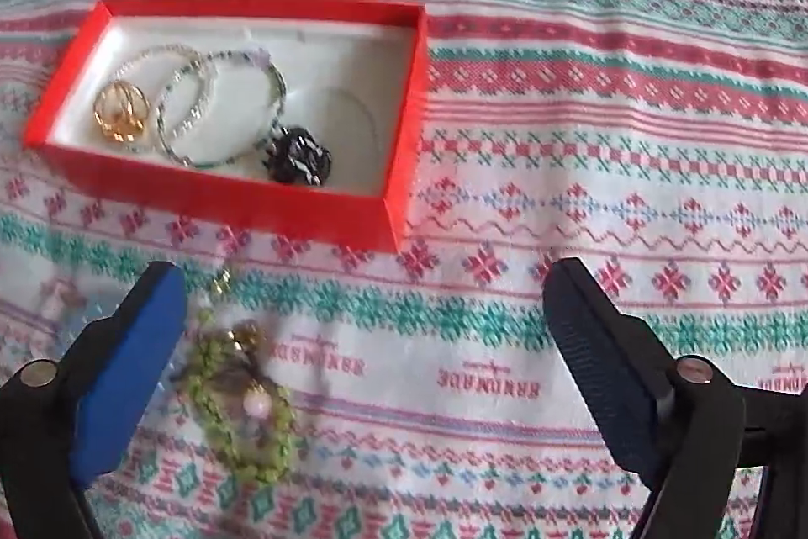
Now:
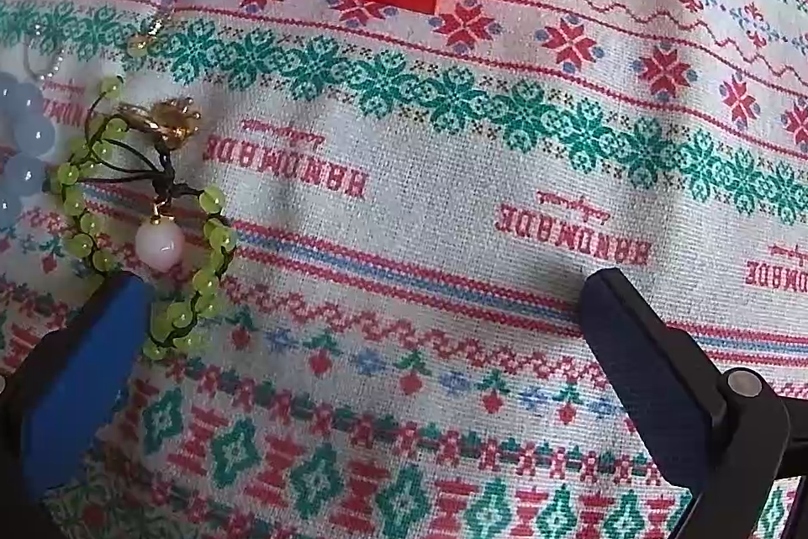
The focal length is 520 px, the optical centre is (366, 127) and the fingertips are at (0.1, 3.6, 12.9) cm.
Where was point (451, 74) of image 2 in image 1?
[409, 297]
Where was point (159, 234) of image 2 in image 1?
[256, 398]
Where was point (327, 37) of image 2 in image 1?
[333, 279]
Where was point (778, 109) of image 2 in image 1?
[649, 275]
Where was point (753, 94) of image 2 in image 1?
[626, 270]
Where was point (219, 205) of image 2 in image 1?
[282, 383]
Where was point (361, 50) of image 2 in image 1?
[354, 288]
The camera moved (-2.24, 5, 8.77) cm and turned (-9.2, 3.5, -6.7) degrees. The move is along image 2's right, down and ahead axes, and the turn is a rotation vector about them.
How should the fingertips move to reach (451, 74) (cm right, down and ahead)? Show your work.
In image 1: (409, 297)
Lens distortion: too large to triangulate
Depth ≈ 12.8 cm
Right of the camera = (x − centre x) × depth / focal length = (451 − 366) × 12.8 / 520 = 2.1 cm
Down from the camera = (y − centre y) × depth / focal length = (74 − 127) × 12.8 / 520 = -1.3 cm
From the fingertips = (right, down, depth) − fingertips = (2.1, -1.3, 12.8) − (0.1, 3.6, 12.9) = (2.0, -4.9, -0.1) cm
Between the fingers? no
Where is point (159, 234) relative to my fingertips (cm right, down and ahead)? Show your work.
In image 1: (256, 398)
Lens distortion: too large to triangulate
Depth ≈ 11.2 cm
Right of the camera ≈ -4.8 cm
Down from the camera ≈ 2.5 cm
From the fingertips = (right, down, depth) − fingertips = (-4.8, 2.5, 11.2) − (0.1, 3.6, 12.9) = (-4.9, -1.1, -1.7) cm
Between the fingers? maybe
